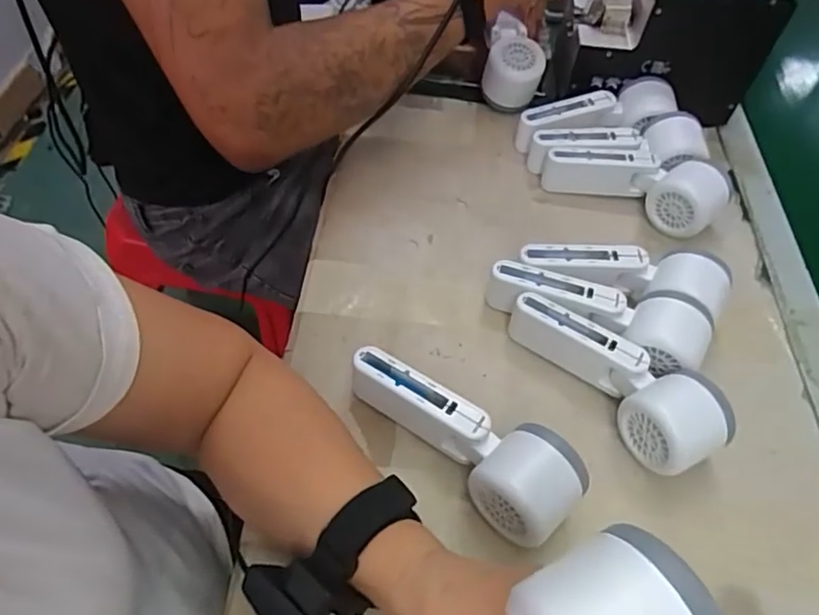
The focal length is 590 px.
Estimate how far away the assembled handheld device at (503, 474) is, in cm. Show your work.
Edges: (361, 347), (554, 532)
Actual size ≈ 17.8 cm
Size in pixels = √((554 − 361)² + (532 − 347)²) = 267 px
Depth = focal length × actual size ÷ size in pixels = 590 × 17.8 ÷ 267 = 39.3 cm
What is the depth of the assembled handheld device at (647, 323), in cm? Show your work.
Edges: (485, 296), (727, 295)
Actual size ≈ 19.0 cm
Size in pixels = √((727 − 485)² + (296 − 295)²) = 242 px
Depth = focal length × actual size ÷ size in pixels = 590 × 19.0 ÷ 242 = 46.3 cm
